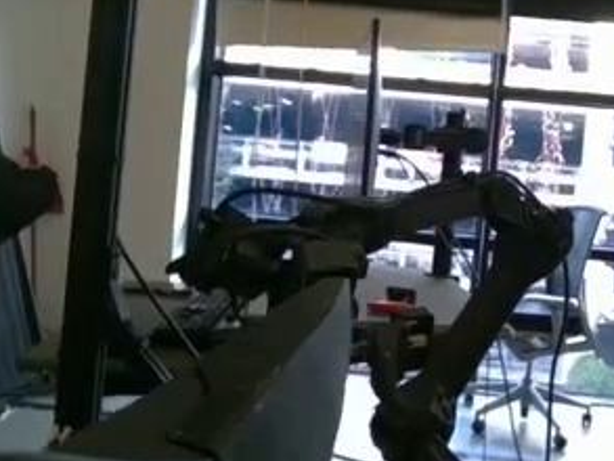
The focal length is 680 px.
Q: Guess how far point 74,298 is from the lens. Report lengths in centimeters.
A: Depth: 76.6 centimeters.
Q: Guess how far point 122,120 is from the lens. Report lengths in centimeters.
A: Depth: 75.1 centimeters.
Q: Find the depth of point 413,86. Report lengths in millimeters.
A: I'd estimate 3584 millimeters.
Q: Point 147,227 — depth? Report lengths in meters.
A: I'd estimate 3.755 meters.
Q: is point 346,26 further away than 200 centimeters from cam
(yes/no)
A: yes
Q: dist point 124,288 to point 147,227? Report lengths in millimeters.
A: Straight line: 3011 millimeters.
